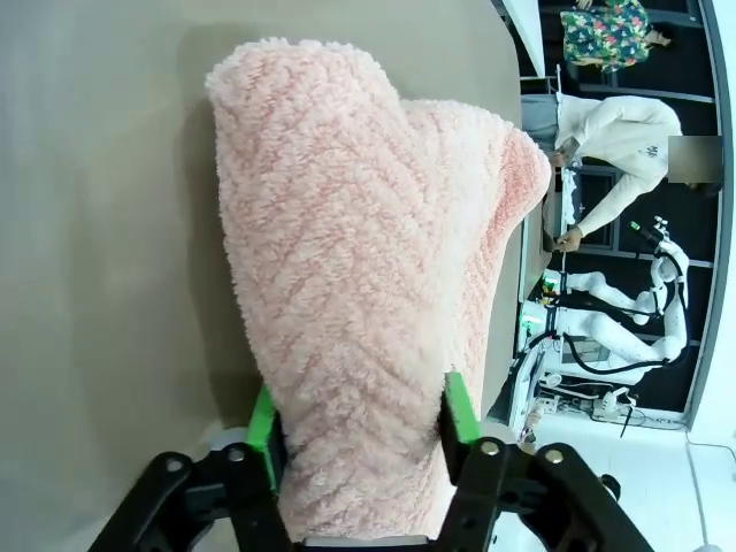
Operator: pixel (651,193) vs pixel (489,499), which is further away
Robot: pixel (651,193)
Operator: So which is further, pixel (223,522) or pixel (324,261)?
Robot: pixel (223,522)
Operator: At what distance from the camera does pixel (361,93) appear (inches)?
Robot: 4.2
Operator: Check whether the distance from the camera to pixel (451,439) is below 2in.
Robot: nope
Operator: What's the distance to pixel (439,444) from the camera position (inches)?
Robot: 5.3
